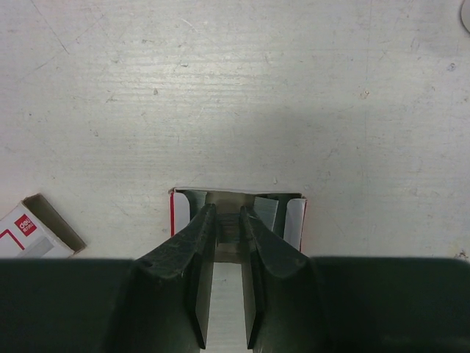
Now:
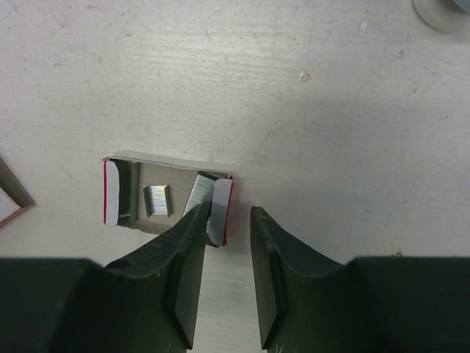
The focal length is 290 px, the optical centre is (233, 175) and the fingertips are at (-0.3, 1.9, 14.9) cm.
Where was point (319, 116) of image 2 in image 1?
[379, 130]
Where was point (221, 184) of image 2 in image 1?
[294, 204]
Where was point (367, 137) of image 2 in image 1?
[425, 146]
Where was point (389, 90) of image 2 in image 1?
[443, 101]
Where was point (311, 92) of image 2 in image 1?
[370, 108]
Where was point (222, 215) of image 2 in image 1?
[297, 235]
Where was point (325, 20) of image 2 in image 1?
[380, 40]
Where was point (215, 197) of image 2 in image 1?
[288, 218]
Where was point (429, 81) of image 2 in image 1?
out of view
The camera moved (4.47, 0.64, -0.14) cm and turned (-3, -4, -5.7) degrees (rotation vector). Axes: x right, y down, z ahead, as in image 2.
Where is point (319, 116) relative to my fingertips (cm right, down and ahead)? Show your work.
Same point in image 1: (379, 130)
Lens distortion: small
Corrected for the turn = (379, 130) rotated by (3, 4, 5.7) degrees = (411, 129)
Disparity in x = 411 - 319 = 92 px
Pixels from centre = 411 - 233 = 178 px
Depth = (focal length * move right - pixels from centre * move ahead) / disparity = (290 * 4.47 - 178 * (-0.14)) / 92 = (1296.3 - (-24.92)) / 92 = 1321.22 / 92 = 14.4 cm
Right of the camera = (x - centre x) * depth / focal length = (319 - 233) * 14.4 / 290 = 4.3 cm
Down from the camera = (y - centre y) * depth / focal length = (116 - 175) * 14.4 / 290 = -2.9 cm
Offset = (right, down, depth) - fingertips = (4.3, -2.9, 14.4) - (-0.3, 1.9, 14.9) = (4.6, -4.8, -0.5) cm
Is that point where the fingertips would close? no
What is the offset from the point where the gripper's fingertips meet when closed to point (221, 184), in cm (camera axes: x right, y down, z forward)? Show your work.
Same point in image 1: (294, 204)
Lens distortion: small
Corrected for the turn = (294, 204) rotated by (3, 4, 5.7) degrees = (313, 196)
Disparity in x = 313 - 221 = 92 px
Pixels from centre = 313 - 233 = 80 px
Depth = (focal length * move right - pixels from centre * move ahead) / disparity = (290 * 4.47 - 80 * (-0.14)) / 92 = (1296.3 - (-11.2)) / 92 = 1307.5 / 92 = 14.2 cm
Right of the camera = (x - centre x) * depth / focal length = (221 - 233) * 14.2 / 290 = -0.6 cm
Down from the camera = (y - centre y) * depth / focal length = (184 - 175) * 14.2 / 290 = 0.4 cm
Offset = (right, down, depth) - fingertips = (-0.6, 0.4, 14.2) - (-0.3, 1.9, 14.9) = (-0.3, -1.5, -0.7) cm
Is that point where the fingertips would close? maybe
